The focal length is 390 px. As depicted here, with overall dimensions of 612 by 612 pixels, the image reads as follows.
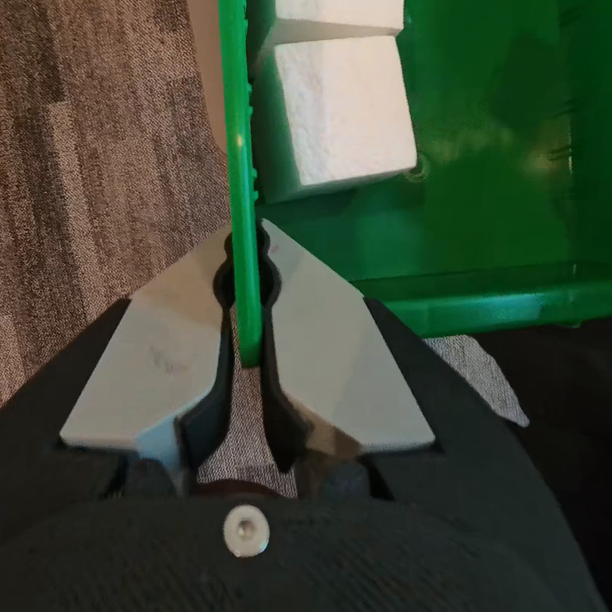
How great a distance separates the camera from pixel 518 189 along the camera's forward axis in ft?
0.73

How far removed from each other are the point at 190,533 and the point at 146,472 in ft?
0.04

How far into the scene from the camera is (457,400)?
78 millimetres

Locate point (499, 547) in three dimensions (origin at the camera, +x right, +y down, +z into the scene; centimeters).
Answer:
(2.5, 3.1, 6.0)

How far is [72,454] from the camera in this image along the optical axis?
6.1 centimetres

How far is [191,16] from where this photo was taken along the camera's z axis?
19.6cm

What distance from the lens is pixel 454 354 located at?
104.4 centimetres

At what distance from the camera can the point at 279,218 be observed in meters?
0.18

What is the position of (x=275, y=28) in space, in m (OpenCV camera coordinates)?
(-0.011, -0.096, 0.123)

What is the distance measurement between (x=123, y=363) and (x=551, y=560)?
73 millimetres

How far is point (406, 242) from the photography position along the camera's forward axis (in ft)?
0.68

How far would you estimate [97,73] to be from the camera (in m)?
0.84

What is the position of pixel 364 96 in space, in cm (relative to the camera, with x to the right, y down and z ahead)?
(2.0, -7.6, 13.6)

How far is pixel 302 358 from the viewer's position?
82mm
